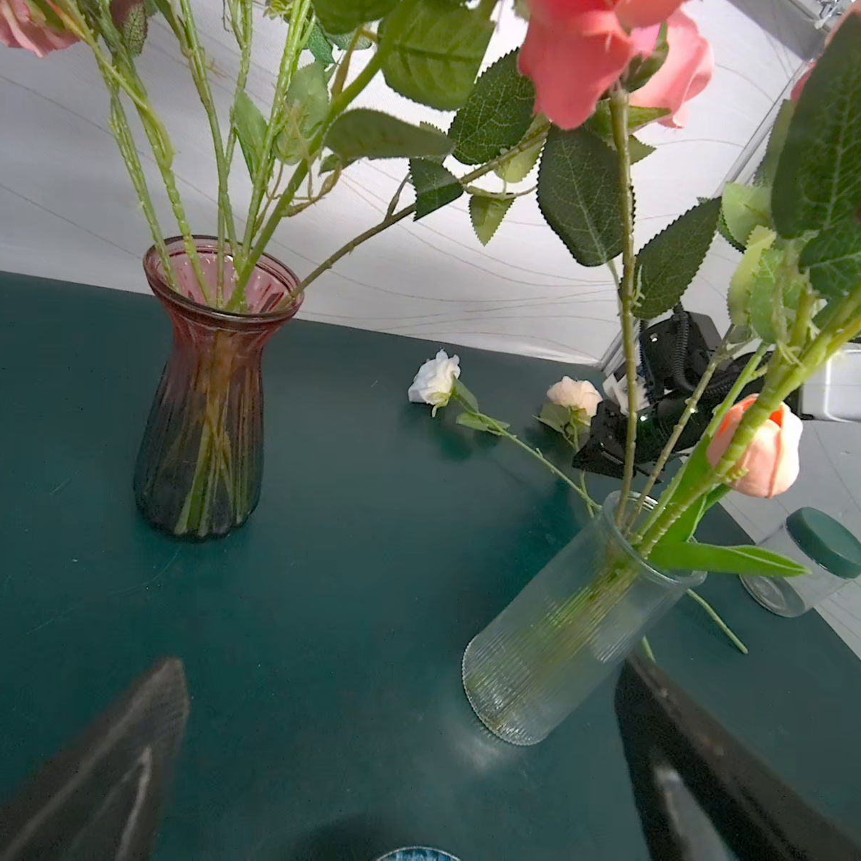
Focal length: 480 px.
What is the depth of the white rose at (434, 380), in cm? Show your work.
Actual size ≈ 6.9 cm
Opposite edges: (424, 403), (446, 355)
Apparent size = √((446 − 424)² + (403 − 355)²) = 53 px
Depth = focal length × actual size / apparent size = 480 × 6.9 / 53 = 62.5 cm
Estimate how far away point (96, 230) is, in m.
0.571
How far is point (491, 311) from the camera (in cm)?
81.9
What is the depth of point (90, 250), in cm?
58.2
